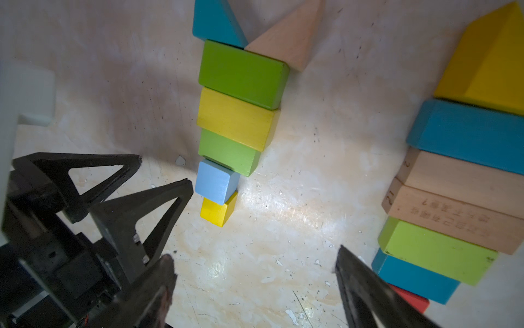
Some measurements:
the small yellow cube at pixel (x=217, y=210) distance from lens: 0.171 metres
lateral gap from the gripper to the green cube at pixel (x=226, y=150): Left by 0.026 metres
the wood wedge at pixel (x=288, y=39) vs the teal brick at pixel (x=467, y=136) gripper proximity: The wood wedge
the teal wedge at pixel (x=215, y=22) left-right offset relative to the gripper: Left by 0.030 metres
forward reach from the fingertips to the plain wood brick at pixel (x=459, y=176): 0.041 metres
